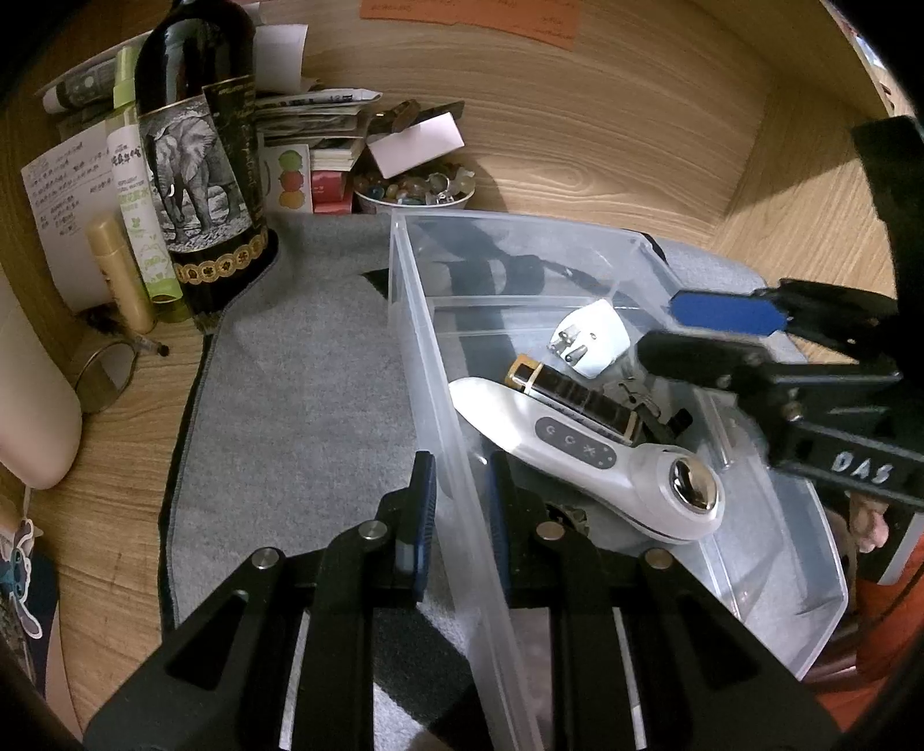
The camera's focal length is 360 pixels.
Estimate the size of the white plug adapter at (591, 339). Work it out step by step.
Actual size ≈ 3.8 cm
Edges: (570, 313), (611, 364)
Size in the image = √((611 − 570)² + (364 − 313)²) = 65 px
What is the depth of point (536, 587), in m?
0.063
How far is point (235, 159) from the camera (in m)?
0.130
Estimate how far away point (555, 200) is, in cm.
37.2
